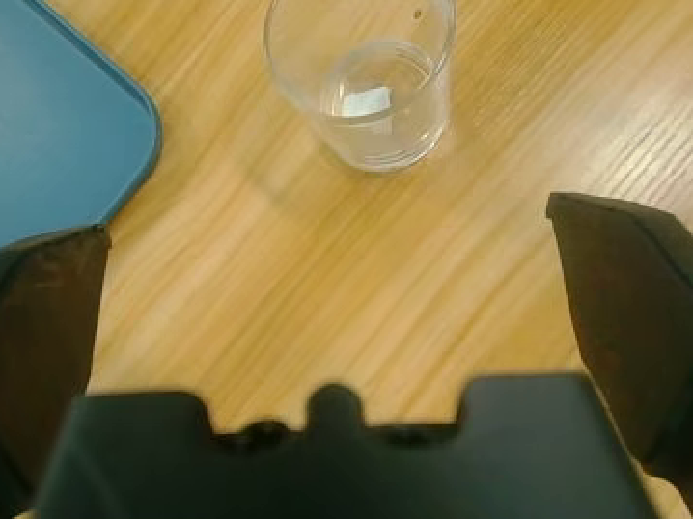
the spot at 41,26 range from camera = 339 mm.
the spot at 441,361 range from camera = 278 mm.
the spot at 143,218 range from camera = 316 mm.
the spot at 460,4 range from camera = 293 mm.
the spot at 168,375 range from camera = 304 mm.
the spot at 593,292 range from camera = 105 mm.
